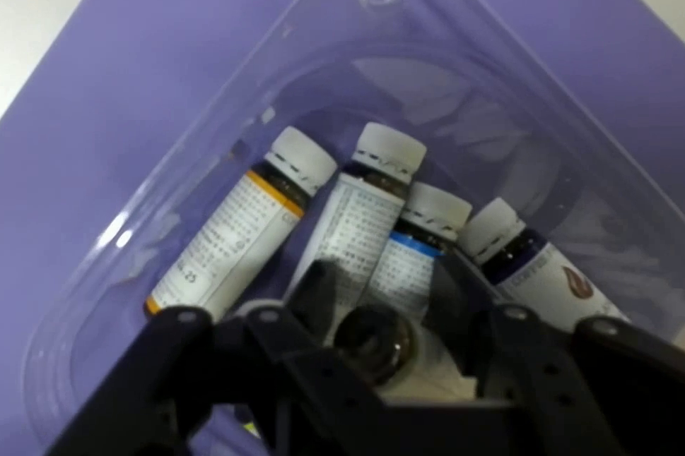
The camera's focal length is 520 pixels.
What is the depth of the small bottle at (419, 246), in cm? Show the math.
Physical size ≈ 4.2 cm
Edges: (392, 307), (444, 191)
Apparent size = √((444 - 392)² + (307 - 191)²) = 127 px
Distance from the camera = focal length × physical size / apparent size = 520 × 4.2 / 127 = 17.2 cm
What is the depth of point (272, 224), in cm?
16.2
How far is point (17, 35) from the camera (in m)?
0.168
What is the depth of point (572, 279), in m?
0.171
